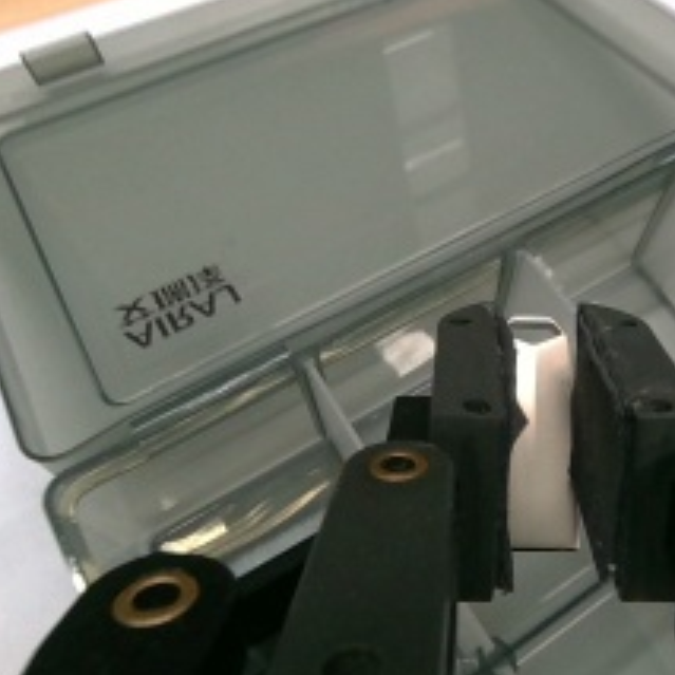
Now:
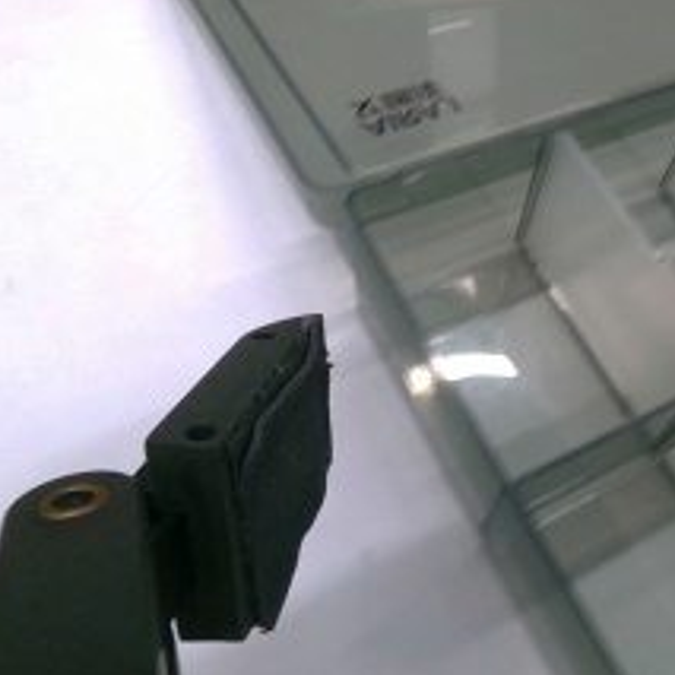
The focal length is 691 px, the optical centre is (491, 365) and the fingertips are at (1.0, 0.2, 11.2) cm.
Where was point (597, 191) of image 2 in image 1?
[335, 412]
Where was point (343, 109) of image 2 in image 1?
[110, 314]
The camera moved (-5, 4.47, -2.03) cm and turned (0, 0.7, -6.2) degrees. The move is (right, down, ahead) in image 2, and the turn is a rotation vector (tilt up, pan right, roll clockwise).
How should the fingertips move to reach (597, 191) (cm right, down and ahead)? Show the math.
In image 1: (335, 412)
Lens distortion: small
With the camera's turn undone = (335, 412) rotated by (0, -0.7, 6.2) degrees = (322, 395)
Shift in x = 322 - 597 = -275 px
Pixels from centre = 322 - 491 = -169 px
Depth = (focal length · move right - pixels from centre · move ahead) / shift = (691 · (-5) - (-169) · (-2.03)) / (-275) = (-3455 - 343.07) / (-275) = -3798.07 / (-275) = 13.8 cm
Right of the camera = (x - centre x) · depth / focal length = (597 - 491) · 13.8 / 691 = 2.1 cm
Down from the camera = (y - centre y) · depth / focal length = (191 - 365) · 13.8 / 691 = -3.5 cm
Offset = (right, down, depth) - fingertips = (2.1, -3.5, 13.8) - (1.0, 0.2, 11.2) = (1.1, -3.7, 2.6) cm
Between the fingers? no
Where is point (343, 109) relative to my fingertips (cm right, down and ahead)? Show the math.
In image 1: (110, 314)
Lens distortion: small
With the camera's turn undone = (110, 314) rotated by (0, -0.7, 6.2) degrees = (107, 272)
Shift in x = 107 - 343 = -236 px
Pixels from centre = 107 - 491 = -384 px
Depth = (focal length · move right - pixels from centre · move ahead) / shift = (691 · (-5) - (-384) · (-2.03)) / (-236) = (-3455 - 779.52) / (-236) = -4234.52 / (-236) = 17.9 cm
Right of the camera = (x - centre x) · depth / focal length = (343 - 491) · 17.9 / 691 = -3.8 cm
Down from the camera = (y - centre y) · depth / focal length = (109 - 365) · 17.9 / 691 = -6.6 cm
Offset = (right, down, depth) - fingertips = (-3.8, -6.6, 17.9) - (1.0, 0.2, 11.2) = (-4.8, -6.8, 6.7) cm
Between the fingers? no
